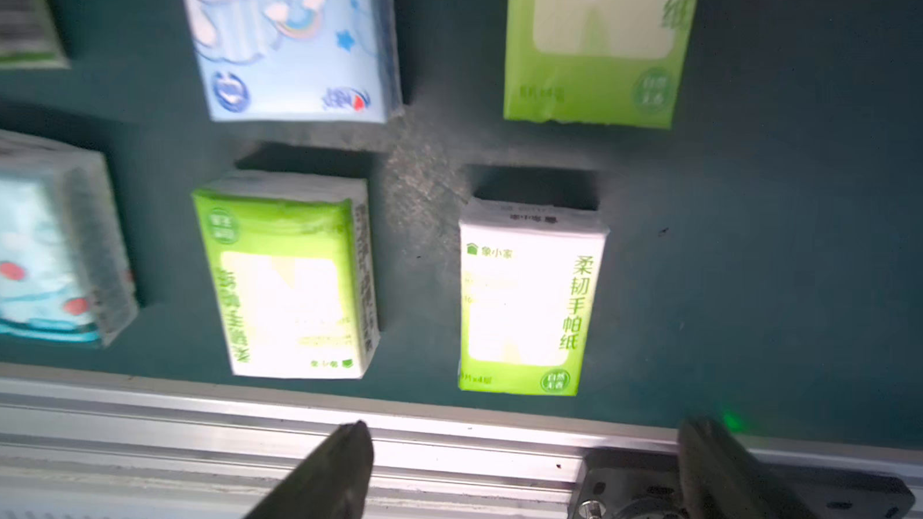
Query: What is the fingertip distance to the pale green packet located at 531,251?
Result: 6.2 cm
